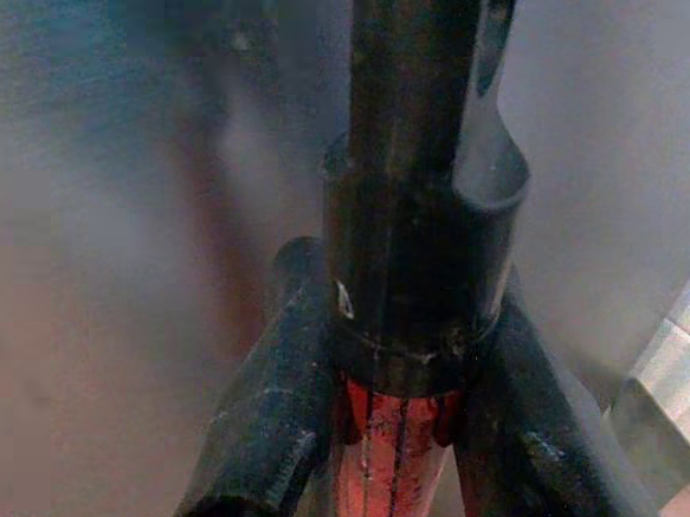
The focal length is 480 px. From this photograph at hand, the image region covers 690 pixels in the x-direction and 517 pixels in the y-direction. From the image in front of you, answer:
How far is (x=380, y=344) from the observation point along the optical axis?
0.061 m

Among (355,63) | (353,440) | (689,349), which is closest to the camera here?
(355,63)

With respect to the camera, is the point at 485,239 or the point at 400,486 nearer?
the point at 485,239

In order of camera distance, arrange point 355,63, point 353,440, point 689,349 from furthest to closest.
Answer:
point 689,349 > point 353,440 > point 355,63

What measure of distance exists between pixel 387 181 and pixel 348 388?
0.108 feet

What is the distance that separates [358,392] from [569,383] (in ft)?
0.095

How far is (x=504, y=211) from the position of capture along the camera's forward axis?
5.4cm

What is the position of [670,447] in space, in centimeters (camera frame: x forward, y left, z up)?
(71.4, -50.3, -29.3)

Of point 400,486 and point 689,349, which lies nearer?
point 400,486

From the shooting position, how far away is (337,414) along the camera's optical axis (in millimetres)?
69

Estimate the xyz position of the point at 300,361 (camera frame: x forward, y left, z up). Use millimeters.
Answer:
(65, 6, -14)

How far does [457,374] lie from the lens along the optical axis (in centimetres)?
6.5

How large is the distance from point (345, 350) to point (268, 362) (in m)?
0.011

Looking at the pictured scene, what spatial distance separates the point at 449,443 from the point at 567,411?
0.025 metres

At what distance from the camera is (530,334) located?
69 mm

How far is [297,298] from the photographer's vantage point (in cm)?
7.7

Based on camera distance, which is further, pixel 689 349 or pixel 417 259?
pixel 689 349

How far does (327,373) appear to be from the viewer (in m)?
0.066

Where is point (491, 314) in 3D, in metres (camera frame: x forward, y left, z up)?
(0.063, -0.020, -0.008)

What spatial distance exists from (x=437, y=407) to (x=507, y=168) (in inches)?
1.37

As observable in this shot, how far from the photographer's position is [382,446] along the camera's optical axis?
0.075 m

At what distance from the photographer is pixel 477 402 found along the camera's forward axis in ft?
0.223
